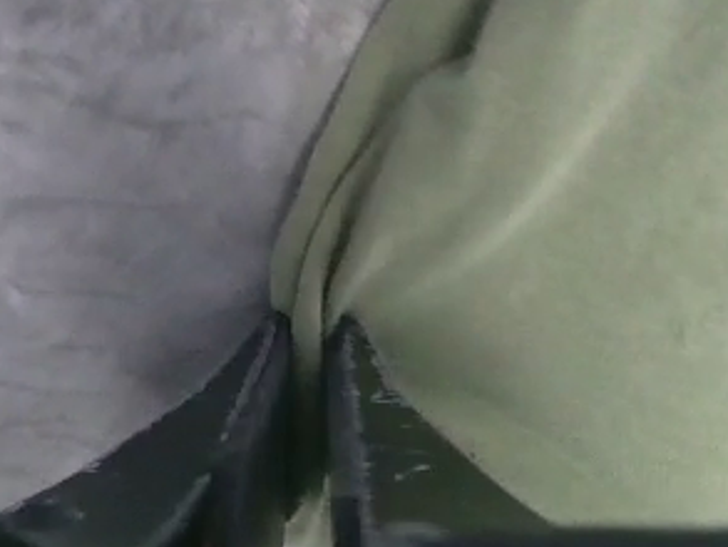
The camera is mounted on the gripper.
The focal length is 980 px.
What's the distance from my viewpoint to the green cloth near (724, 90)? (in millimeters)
Close to 152 mm.
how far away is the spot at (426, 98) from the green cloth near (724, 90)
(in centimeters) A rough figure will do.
Somewhere around 5 cm.
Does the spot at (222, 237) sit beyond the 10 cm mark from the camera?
Yes
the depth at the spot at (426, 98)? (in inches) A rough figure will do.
It's roughly 5 in from the lens.
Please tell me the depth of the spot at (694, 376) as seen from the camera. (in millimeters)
About 179 mm from the camera.
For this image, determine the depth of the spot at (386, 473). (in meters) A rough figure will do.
Looks like 0.09 m.
